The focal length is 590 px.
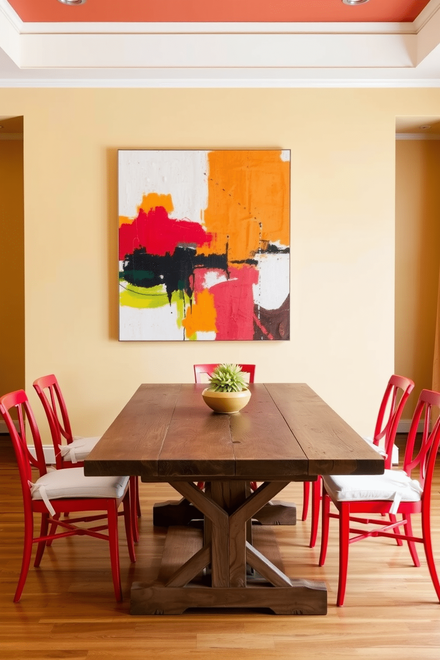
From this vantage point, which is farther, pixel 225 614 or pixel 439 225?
pixel 439 225

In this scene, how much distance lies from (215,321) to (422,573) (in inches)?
93.3

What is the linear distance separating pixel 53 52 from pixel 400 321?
3.71m

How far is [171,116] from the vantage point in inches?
181

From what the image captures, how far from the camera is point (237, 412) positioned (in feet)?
9.44

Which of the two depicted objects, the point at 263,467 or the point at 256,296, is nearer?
the point at 263,467

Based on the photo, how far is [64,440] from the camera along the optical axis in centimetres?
462

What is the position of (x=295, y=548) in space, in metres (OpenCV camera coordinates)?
(0.40, 1.16, 3.16)

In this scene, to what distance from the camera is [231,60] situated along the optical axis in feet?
14.3

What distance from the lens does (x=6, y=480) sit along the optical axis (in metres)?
4.30

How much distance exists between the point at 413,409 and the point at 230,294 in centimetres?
226

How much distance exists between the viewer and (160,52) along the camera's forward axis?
14.2 feet

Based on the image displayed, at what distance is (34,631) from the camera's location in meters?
2.36

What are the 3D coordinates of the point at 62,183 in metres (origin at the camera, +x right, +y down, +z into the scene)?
(-1.22, -1.13, 4.61)

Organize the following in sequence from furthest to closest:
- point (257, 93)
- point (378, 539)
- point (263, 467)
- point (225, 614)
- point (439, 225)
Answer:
point (439, 225) > point (257, 93) > point (378, 539) > point (225, 614) > point (263, 467)

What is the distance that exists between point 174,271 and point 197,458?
2.68 m

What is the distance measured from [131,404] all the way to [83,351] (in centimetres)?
171

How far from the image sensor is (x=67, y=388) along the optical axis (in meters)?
4.68

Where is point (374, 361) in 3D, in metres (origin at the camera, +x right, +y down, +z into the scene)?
(1.22, 0.25, 4.70)

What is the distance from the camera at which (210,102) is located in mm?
4578

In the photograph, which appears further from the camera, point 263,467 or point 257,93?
point 257,93

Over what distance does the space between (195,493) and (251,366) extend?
1.70 meters

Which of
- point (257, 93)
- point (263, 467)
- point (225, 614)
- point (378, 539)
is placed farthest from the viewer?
point (257, 93)
